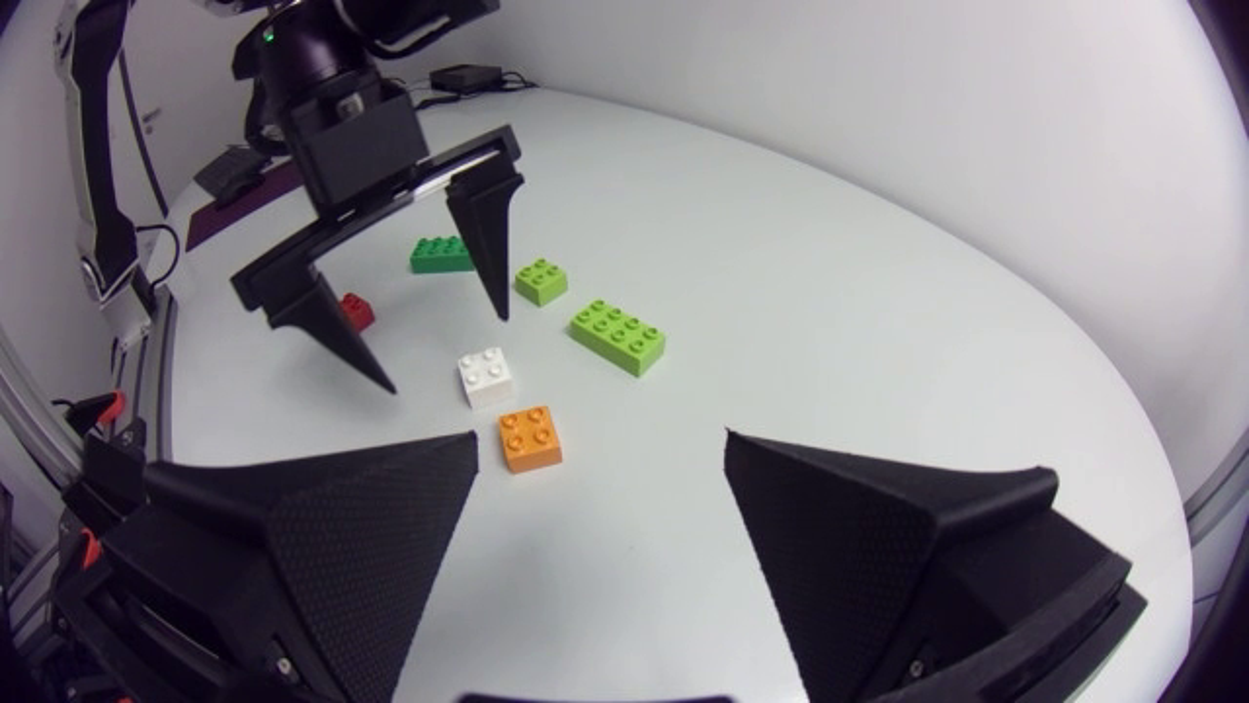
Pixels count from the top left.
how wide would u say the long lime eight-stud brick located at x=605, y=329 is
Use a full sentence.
From the image, the width of the long lime eight-stud brick located at x=605, y=329 is estimated at 4 cm.
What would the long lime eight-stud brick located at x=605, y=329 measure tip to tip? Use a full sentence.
From one end to the other, the long lime eight-stud brick located at x=605, y=329 is roughly 7 cm.
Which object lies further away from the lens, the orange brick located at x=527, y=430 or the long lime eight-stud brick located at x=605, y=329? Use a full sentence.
Out of the orange brick located at x=527, y=430 and the long lime eight-stud brick located at x=605, y=329, the one further from the camera is the long lime eight-stud brick.
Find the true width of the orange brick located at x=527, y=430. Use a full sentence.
Width-wise, the orange brick located at x=527, y=430 comes in at 3 cm.
